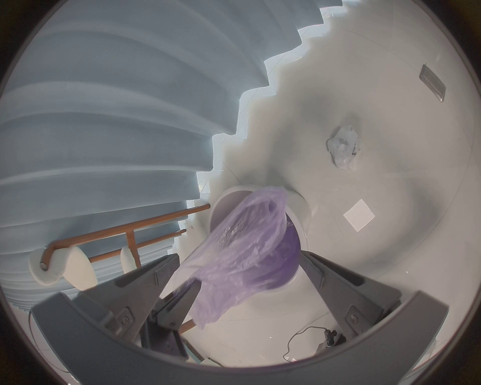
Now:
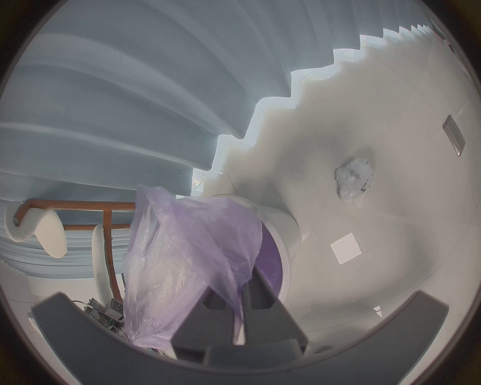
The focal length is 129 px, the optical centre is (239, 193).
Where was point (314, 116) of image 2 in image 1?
[295, 97]
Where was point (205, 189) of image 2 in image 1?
[212, 188]
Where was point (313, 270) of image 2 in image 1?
[328, 237]
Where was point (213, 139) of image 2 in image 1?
[208, 141]
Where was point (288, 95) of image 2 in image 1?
[267, 83]
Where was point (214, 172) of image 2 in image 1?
[216, 171]
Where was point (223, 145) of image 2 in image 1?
[218, 144]
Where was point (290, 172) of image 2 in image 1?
[286, 154]
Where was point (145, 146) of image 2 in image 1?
[150, 163]
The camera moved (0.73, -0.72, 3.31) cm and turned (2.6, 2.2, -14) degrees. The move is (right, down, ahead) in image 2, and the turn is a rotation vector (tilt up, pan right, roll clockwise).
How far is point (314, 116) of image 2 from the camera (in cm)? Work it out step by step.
Match in image 1: (295, 97)
Lens distortion: too large to triangulate
Depth by eye ≈ 33.5 cm
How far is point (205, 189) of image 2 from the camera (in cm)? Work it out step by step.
Match in image 1: (212, 188)
Lens distortion: small
With the camera's turn undone = (212, 188) rotated by (-2.6, -2.2, 14) degrees = (208, 187)
Shift in x = 208 − 205 = 3 px, too small to triangulate
Depth by eye ≈ 58.9 cm
